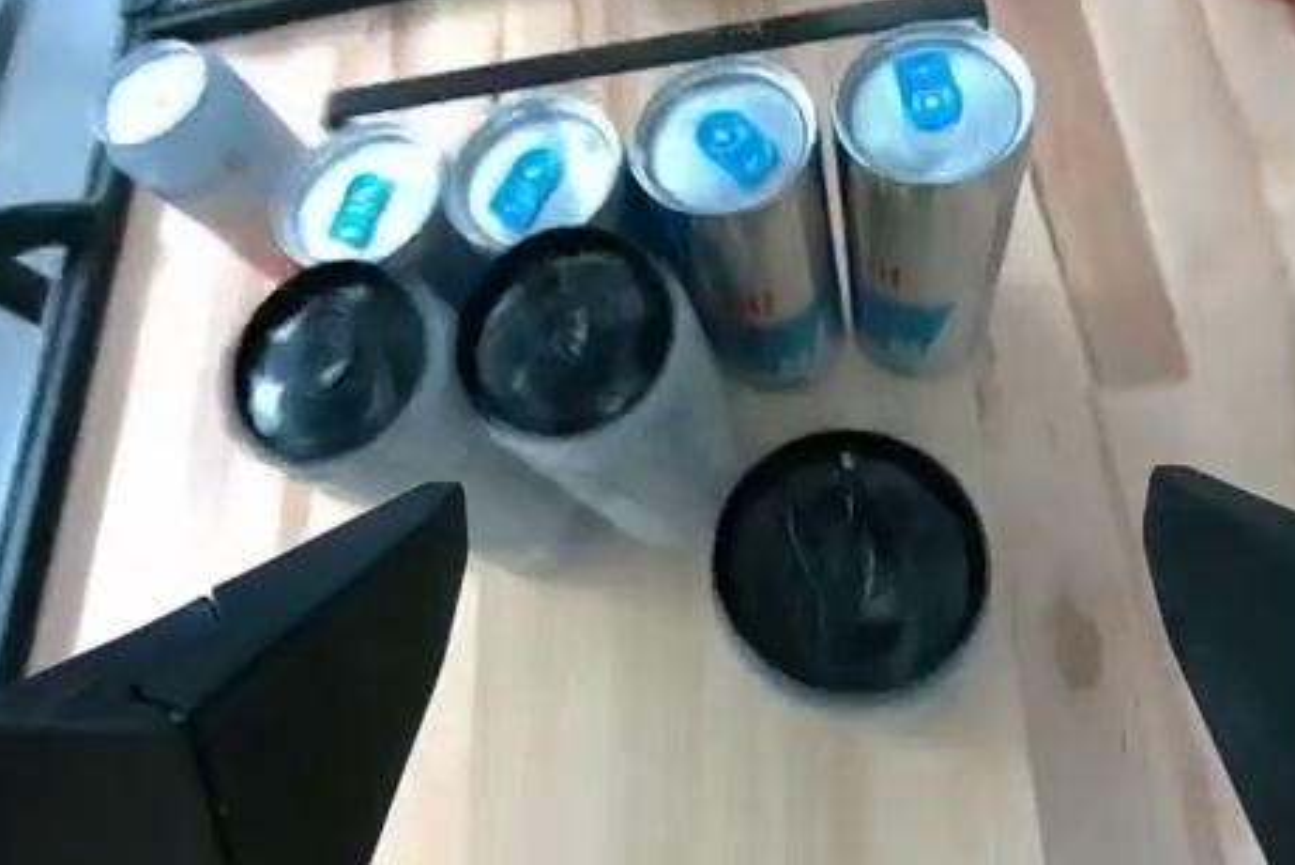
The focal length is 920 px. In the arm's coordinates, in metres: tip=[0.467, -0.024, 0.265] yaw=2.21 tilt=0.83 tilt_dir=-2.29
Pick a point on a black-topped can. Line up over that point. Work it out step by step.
Black-topped can: pixel (854, 553)
Where the gripper would land: (840, 630)
Gap right in the picture: about 0.004 m
Gap up in the picture: about 0.015 m
Picture right, in the arm's axes = (cos(yaw), sin(yaw)) = (cos(2.21), sin(2.21)) = (-0.597, 0.803)
Picture up, in the arm's axes = (-sin(yaw), cos(yaw)) = (-0.803, -0.597)
Move = gap right * picture right + gap up * picture up = 0.004 * (-0.597, 0.803) + 0.015 * (-0.803, -0.597) = (-0.014, -0.006) m
New position = tip + move = (0.467, -0.024) + (-0.014, -0.006) = (0.453, -0.030) m
Distance to move = sqrt((-0.014)^2 + (-0.006)^2) = 0.015 m
Already lined up (within 0.02 m)? 0.015 < 0.02, so yes
